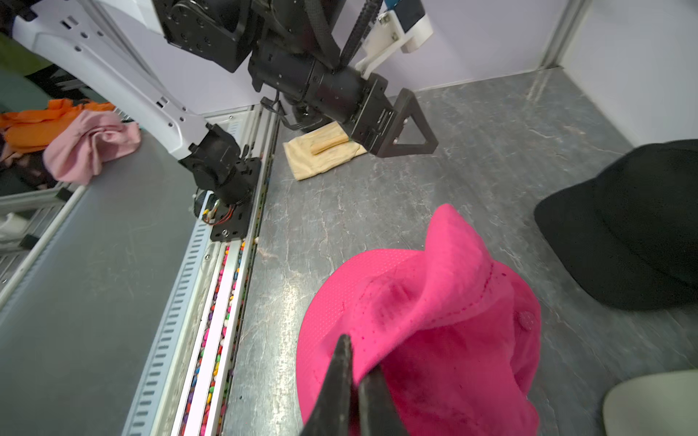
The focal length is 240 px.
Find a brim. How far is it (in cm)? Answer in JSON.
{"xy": [612, 273], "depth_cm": 30.7}
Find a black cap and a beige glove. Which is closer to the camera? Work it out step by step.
Black cap: pixel (619, 224), depth: about 31.8 cm
Beige glove: pixel (309, 164), depth: about 53.9 cm
Comparison: 31.8 < 53.9
Answer: black cap
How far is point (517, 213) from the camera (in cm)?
40.9
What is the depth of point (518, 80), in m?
0.59
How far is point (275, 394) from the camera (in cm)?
32.9
